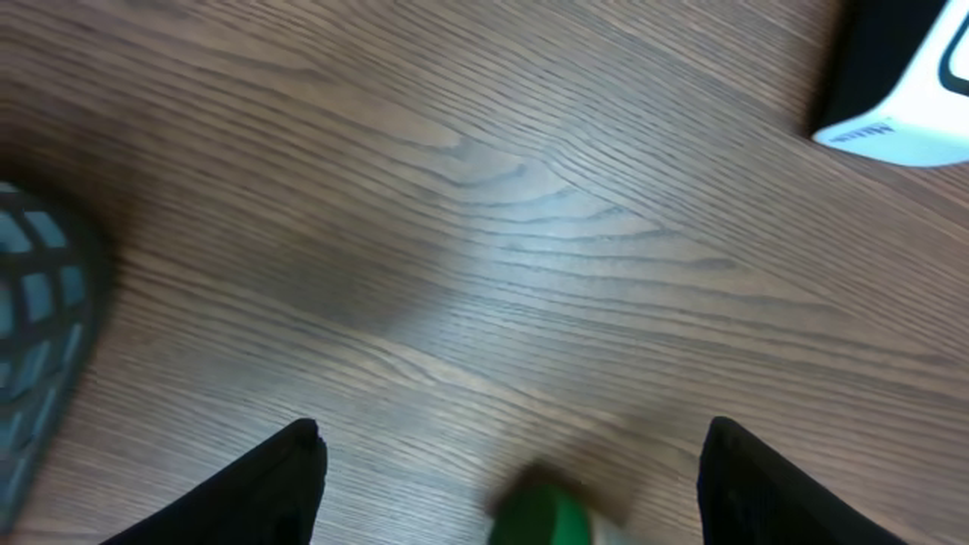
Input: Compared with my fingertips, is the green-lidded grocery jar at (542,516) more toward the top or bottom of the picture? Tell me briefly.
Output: The green-lidded grocery jar at (542,516) is nearer the bottom of the picture than the fingertips.
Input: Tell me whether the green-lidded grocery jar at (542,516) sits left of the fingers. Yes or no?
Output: no
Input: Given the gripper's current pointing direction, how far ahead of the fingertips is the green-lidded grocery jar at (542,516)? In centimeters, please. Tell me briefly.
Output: Around 11.7 cm forward.
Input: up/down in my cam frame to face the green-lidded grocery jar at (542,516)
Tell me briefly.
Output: It's down.
